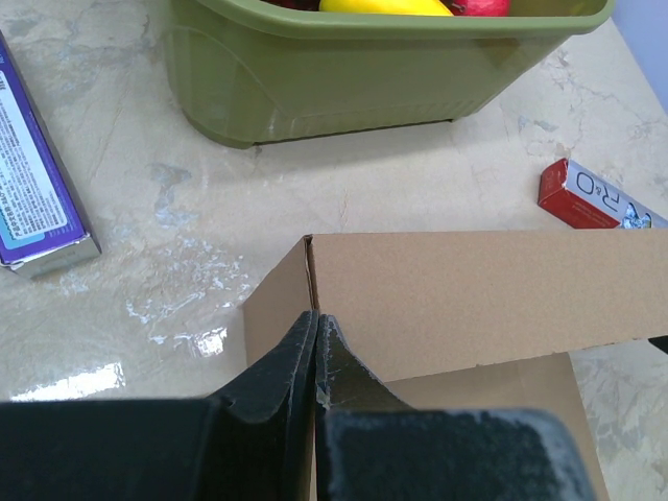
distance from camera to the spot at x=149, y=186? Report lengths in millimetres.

323 millimetres

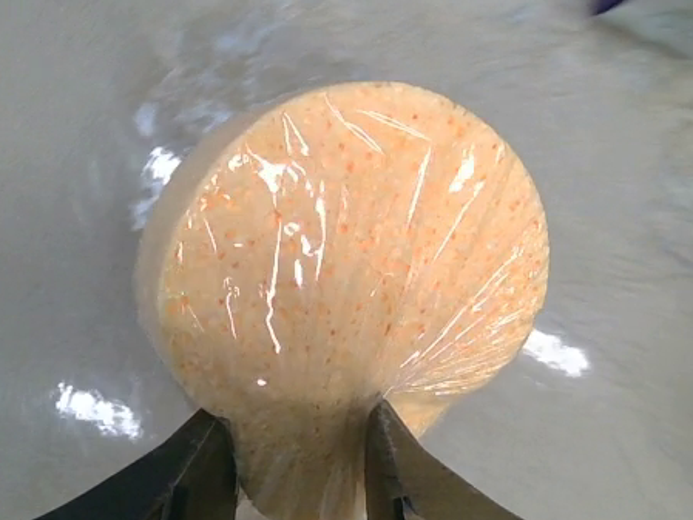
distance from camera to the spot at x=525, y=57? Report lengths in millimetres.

239 millimetres

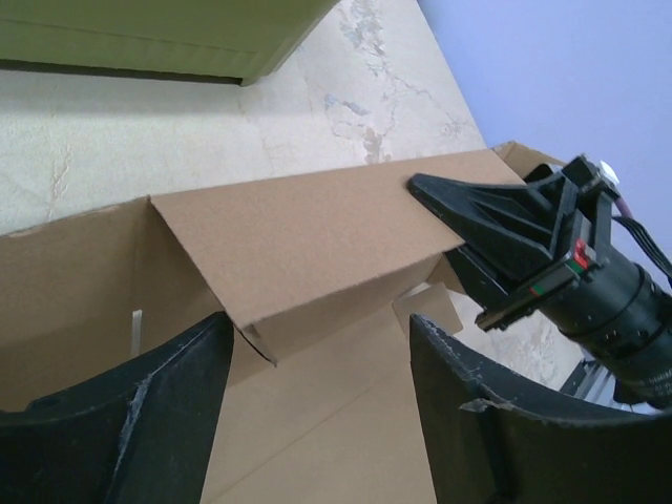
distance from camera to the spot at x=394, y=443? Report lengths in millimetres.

360 millimetres

